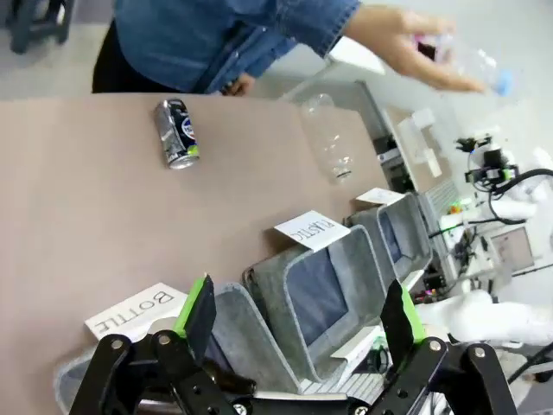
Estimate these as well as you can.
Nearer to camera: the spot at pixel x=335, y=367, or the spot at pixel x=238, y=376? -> The spot at pixel x=238, y=376
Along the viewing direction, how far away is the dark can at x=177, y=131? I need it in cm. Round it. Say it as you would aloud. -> Forty-eight centimetres
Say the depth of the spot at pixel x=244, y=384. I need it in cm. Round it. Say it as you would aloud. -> Forty-two centimetres
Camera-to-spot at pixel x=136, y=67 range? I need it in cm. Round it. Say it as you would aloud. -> Fifty-five centimetres
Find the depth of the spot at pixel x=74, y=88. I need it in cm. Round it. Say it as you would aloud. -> One hundred seventeen centimetres
